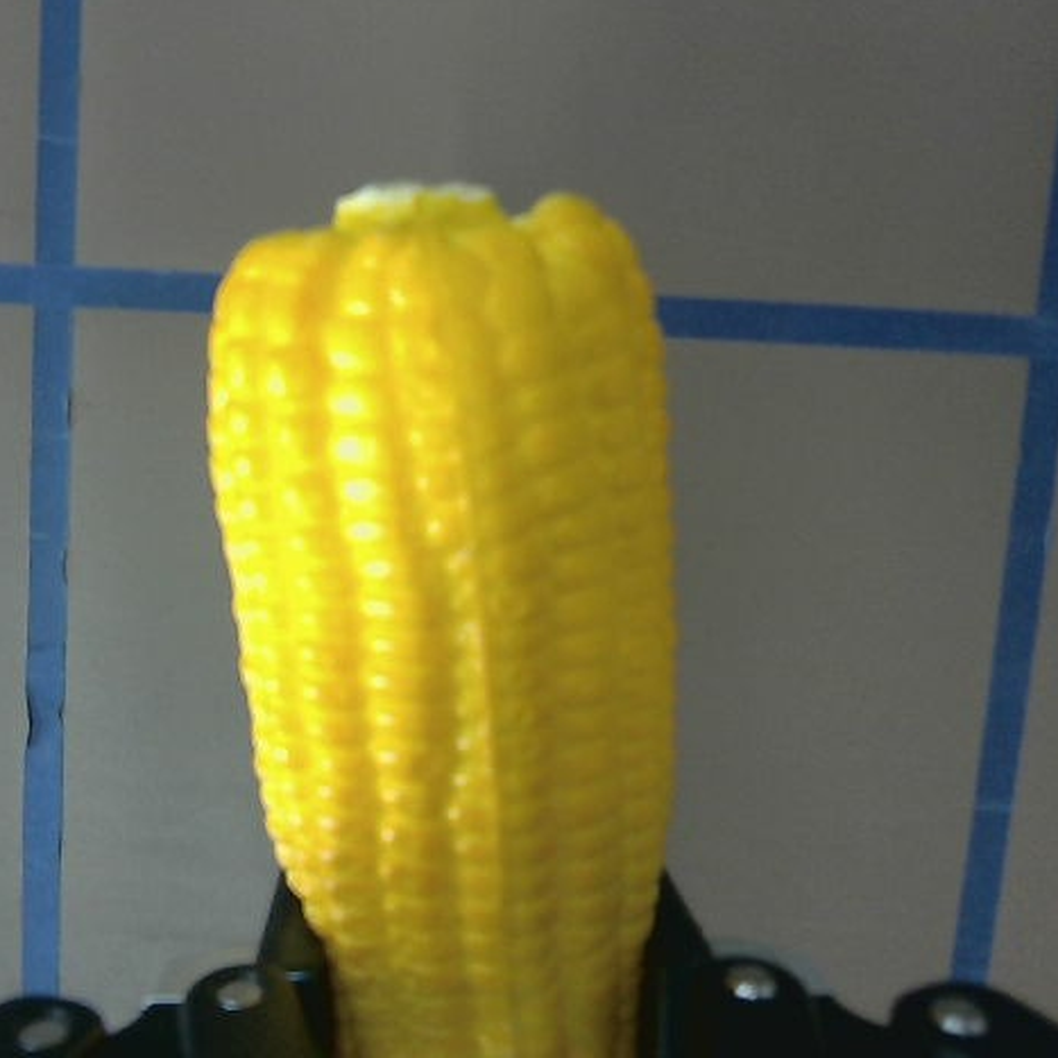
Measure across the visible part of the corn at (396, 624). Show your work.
Real size ≈ 5.1 cm
Opposite edges: (238, 630), (671, 616)
Apparent size = √((671 − 238)² + (630 − 616)²) = 433 px
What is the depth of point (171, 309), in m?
0.26
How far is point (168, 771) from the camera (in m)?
0.27
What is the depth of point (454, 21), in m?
0.24
